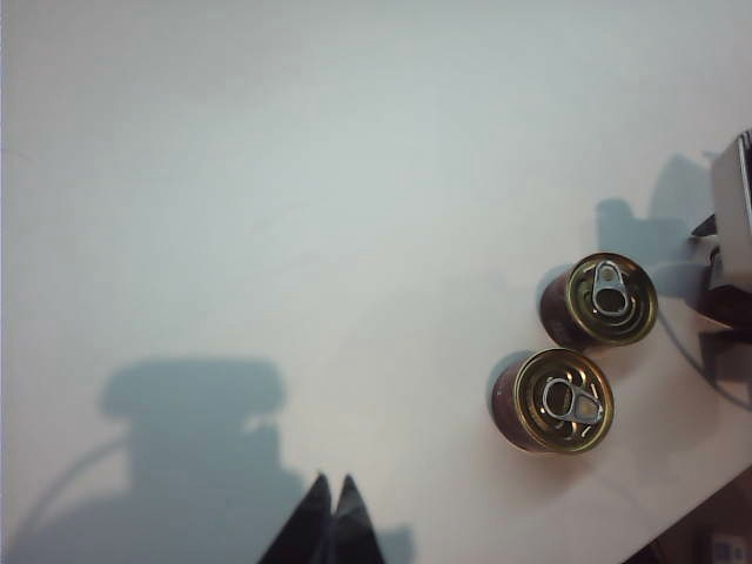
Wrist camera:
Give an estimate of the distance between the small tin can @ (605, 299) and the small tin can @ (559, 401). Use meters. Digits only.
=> 0.065
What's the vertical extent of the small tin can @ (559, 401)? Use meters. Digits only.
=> 0.038
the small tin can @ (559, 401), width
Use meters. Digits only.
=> 0.061
